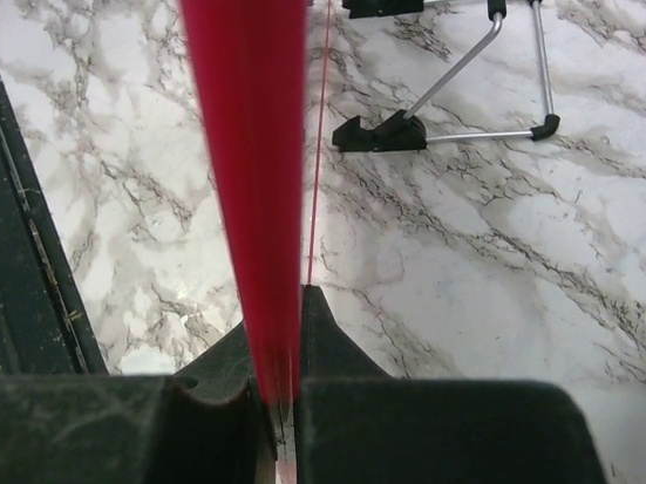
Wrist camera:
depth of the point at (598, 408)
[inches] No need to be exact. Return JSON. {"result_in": 11}
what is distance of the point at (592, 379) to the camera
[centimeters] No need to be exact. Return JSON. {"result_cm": 29}
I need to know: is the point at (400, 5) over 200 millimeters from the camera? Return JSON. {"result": true}
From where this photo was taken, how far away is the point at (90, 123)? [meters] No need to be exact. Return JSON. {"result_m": 0.46}
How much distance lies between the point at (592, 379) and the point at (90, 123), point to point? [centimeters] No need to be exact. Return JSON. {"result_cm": 49}
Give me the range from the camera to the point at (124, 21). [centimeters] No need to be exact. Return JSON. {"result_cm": 51}
